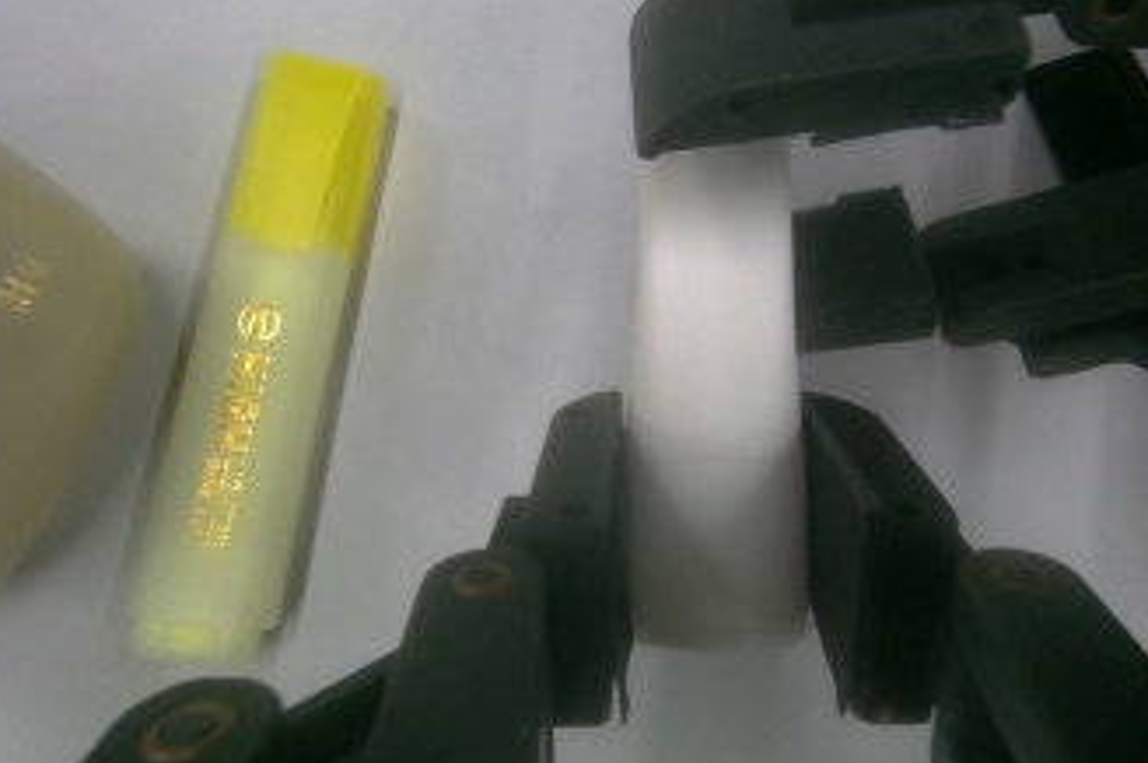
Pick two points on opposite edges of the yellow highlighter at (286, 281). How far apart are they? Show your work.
Real size ≈ 11.9 cm
Endpoints: (194, 659), (340, 64)
Size in the image = √((340 − 194)² + (659 − 64)²) = 613 px
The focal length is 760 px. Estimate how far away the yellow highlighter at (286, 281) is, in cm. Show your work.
Distance from the camera = focal length × real size / size in the image = 760 × 11.9 / 613 = 14.8 cm
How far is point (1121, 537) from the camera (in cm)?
18.9
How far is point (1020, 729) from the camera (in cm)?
5.2
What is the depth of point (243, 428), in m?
0.141
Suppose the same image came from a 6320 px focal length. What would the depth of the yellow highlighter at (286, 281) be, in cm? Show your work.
Distance from the camera = focal length × real size / size in the image = 6320 × 11.9 / 613 = 122.7 cm
